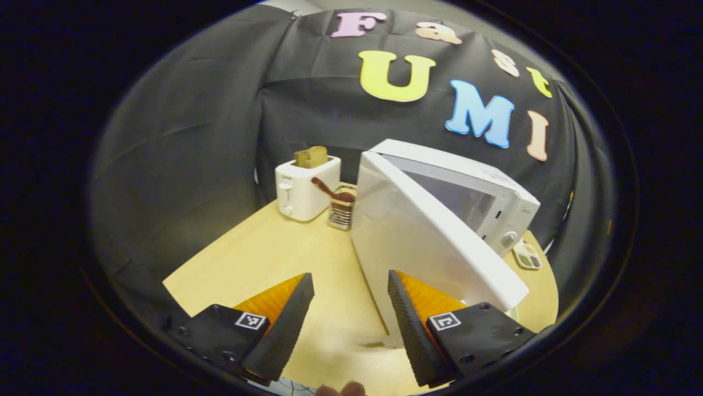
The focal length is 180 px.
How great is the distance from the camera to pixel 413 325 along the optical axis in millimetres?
65

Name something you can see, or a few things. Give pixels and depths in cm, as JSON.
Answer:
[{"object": "metal utensil holder", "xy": [341, 208], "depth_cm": 49.7}, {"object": "white toaster", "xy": [305, 187], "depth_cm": 47.1}]

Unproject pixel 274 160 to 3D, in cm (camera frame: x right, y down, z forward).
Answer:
(-43.1, -26.2, 89.9)

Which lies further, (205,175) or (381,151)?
(205,175)

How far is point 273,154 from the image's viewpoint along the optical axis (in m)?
0.882

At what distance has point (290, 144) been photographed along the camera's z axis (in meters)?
0.839

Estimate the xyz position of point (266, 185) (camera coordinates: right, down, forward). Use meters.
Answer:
(-0.517, -0.109, 0.980)

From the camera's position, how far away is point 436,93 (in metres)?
0.585

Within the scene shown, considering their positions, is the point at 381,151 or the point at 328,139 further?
the point at 328,139

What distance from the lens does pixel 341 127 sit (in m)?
0.758

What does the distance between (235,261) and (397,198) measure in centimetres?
40.0

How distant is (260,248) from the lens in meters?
0.397

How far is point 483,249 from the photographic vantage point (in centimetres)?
10.1

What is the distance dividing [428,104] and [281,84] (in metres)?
0.751

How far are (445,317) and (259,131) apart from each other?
1.083 meters

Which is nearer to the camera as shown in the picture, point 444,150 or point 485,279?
point 485,279

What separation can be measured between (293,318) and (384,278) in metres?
0.189

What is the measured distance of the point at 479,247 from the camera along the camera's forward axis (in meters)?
0.103
